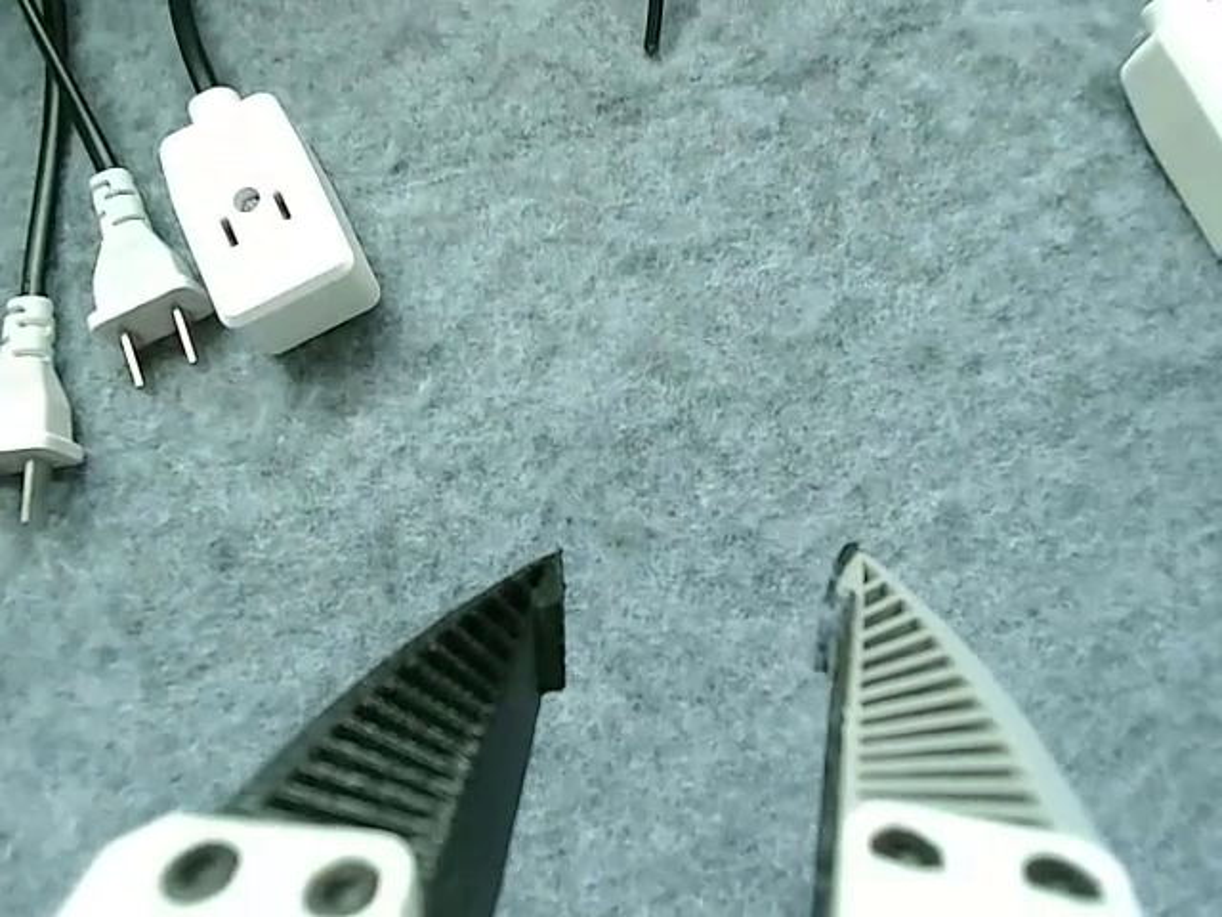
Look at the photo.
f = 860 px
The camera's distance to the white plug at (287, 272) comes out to 7 inches.
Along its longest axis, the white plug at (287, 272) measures 2 inches.
